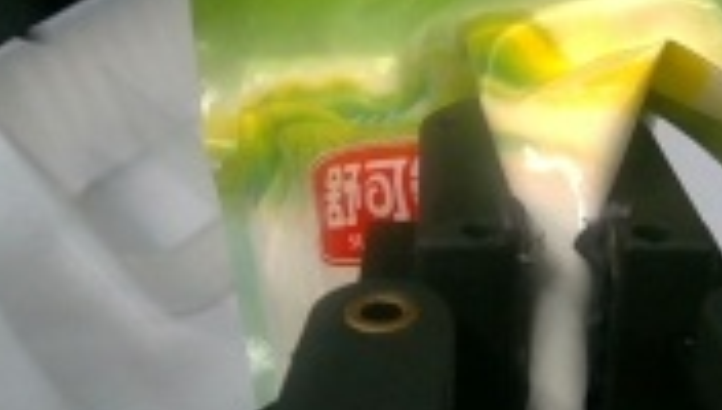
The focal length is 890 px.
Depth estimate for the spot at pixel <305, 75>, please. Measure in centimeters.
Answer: Somewhere near 14.7 cm.
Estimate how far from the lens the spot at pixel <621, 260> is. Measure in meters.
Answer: Somewhere near 0.078 m.
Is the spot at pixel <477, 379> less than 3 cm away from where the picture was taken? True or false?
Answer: False
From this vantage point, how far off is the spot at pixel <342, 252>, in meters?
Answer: It's roughly 0.123 m from the lens.
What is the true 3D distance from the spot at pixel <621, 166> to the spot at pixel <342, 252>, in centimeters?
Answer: Somewhere around 4.4 cm.
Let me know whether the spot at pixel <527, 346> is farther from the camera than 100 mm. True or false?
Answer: False
